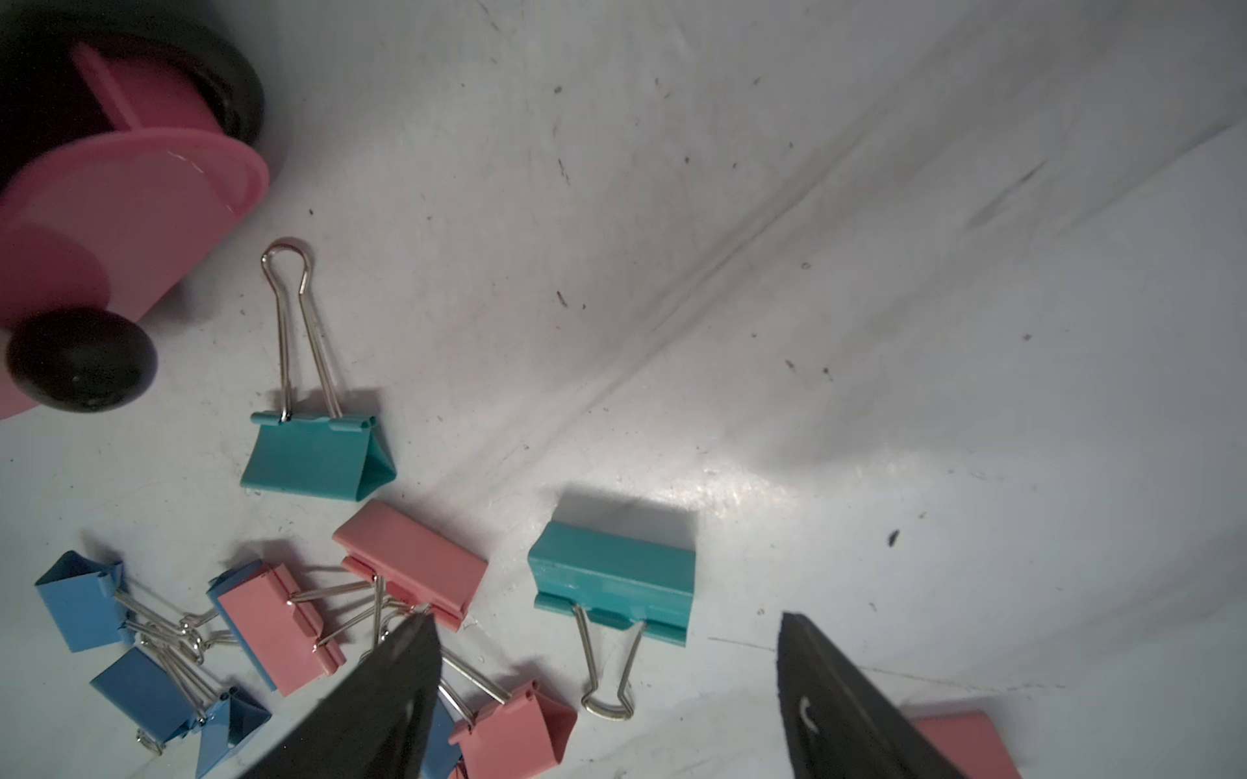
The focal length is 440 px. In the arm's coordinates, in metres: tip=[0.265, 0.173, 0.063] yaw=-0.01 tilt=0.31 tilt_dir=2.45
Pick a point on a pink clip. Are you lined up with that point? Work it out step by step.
Pink clip: at (430, 572)
Where the gripper would land: (645, 523)
Offset right in the image ≈ -0.072 m
Offset up in the image ≈ -0.023 m
Image right, in the arm's axes = (cos(yaw), sin(yaw)) = (cos(-0.01), sin(-0.01)) = (1.000, -0.010)
Image up, in the arm's axes = (-sin(yaw), cos(yaw)) = (0.010, 1.000)
Move = offset right · image right + offset up · image up = -0.072 · (1.000, -0.010) + (-0.023) · (0.010, 1.000) = (-0.072, -0.022) m
Target = tip + move = (0.265, 0.173) + (-0.072, -0.022) = (0.193, 0.151) m
Length of the move = √((-0.072)² + (-0.022)²) = 0.075 m
Lined up (within 0.02 m)? 0.075 ≥ 0.02, so no
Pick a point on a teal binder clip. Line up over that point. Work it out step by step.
Teal binder clip: at (314, 456)
Where the gripper would land: (645, 523)
Offset right in the image ≈ -0.111 m
Offset up in the image ≈ 0.014 m
Image right, in the arm's axes = (cos(yaw), sin(yaw)) = (cos(-0.01), sin(-0.01)) = (1.000, -0.010)
Image up, in the arm's axes = (-sin(yaw), cos(yaw)) = (0.010, 1.000)
Move = offset right · image right + offset up · image up = -0.111 · (1.000, -0.010) + 0.014 · (0.010, 1.000) = (-0.111, 0.015) m
Target = tip + move = (0.265, 0.173) + (-0.111, 0.015) = (0.154, 0.188) m
Length of the move = √((-0.111)² + 0.015²) = 0.112 m
Already lined up (within 0.02 m)? 0.112 ≥ 0.02, so no
